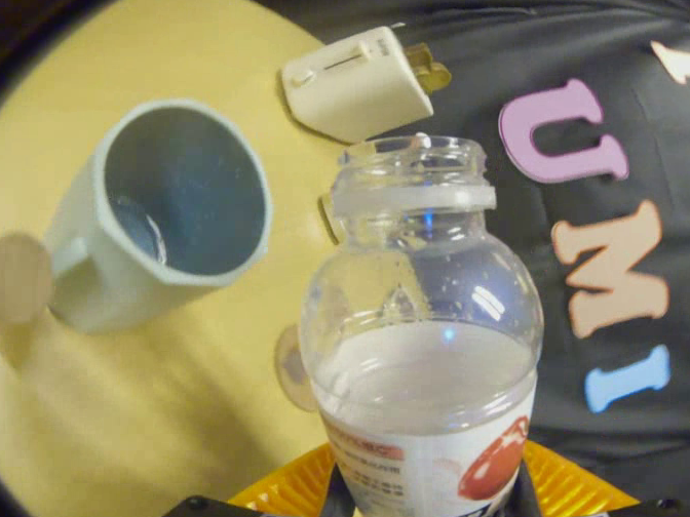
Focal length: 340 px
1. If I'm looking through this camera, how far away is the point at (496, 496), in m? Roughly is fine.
0.07 metres from the camera.
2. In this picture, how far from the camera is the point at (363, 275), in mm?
79 millimetres from the camera.
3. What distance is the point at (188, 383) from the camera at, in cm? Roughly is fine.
Somewhere near 17 centimetres.
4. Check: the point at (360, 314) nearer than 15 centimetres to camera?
yes
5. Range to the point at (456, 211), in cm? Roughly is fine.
About 8 centimetres from the camera.
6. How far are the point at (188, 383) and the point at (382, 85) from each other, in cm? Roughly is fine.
~38 centimetres
